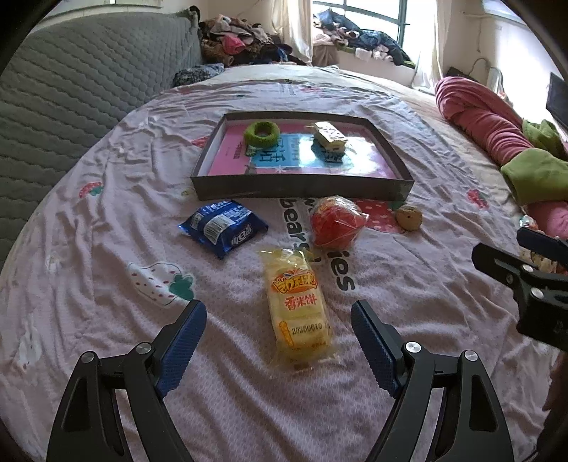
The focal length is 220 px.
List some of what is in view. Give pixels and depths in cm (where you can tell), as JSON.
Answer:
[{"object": "green ring", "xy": [262, 133]}, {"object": "pink strawberry bedsheet", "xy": [106, 248], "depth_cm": 20.2}, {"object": "yellow rice-cracker packet", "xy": [298, 309], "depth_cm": 14.9}, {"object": "small tan round toy", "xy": [408, 218], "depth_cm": 23.4}, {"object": "blue biscuit packet", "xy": [223, 227], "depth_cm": 21.0}, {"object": "dark shallow tray", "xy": [301, 188], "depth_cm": 27.1}]

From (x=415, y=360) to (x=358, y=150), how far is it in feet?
1.21

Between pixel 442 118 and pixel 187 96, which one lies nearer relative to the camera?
pixel 187 96

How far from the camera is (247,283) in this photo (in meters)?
0.19

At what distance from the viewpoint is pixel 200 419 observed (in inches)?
4.47

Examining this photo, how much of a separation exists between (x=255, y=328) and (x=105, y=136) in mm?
673

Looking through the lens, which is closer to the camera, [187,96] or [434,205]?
[434,205]

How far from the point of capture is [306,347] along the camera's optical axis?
135mm

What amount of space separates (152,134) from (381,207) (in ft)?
1.65

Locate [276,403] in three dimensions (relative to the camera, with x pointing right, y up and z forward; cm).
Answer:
(-0.3, -11.2, 12.4)

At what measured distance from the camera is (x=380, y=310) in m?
0.17

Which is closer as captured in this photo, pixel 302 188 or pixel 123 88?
pixel 302 188

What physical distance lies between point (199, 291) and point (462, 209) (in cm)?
39.1

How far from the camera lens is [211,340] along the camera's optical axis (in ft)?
0.51

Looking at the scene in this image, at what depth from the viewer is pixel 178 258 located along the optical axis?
0.21 meters

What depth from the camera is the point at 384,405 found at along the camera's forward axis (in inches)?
4.59

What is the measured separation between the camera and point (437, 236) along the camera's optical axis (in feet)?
0.76

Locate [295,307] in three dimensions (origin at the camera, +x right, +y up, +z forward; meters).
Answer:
(0.010, -0.045, 0.150)
